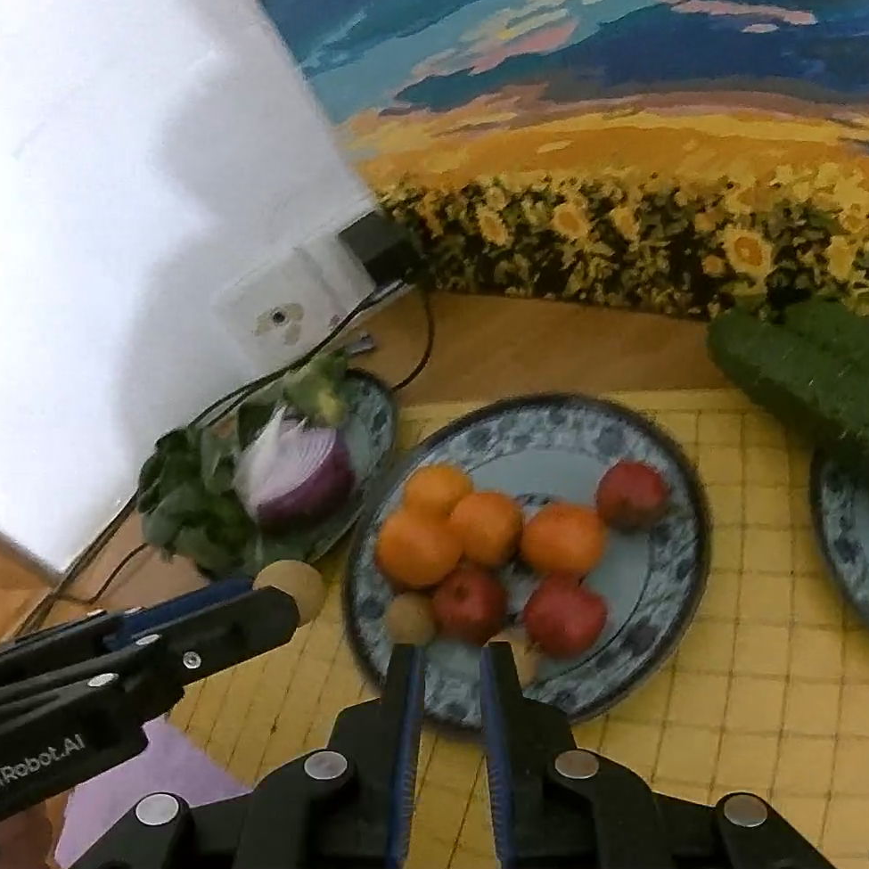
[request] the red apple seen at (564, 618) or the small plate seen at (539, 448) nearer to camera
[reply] the red apple
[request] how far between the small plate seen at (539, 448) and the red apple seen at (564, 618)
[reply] 10.8cm
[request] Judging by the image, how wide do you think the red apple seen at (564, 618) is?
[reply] 3.0cm
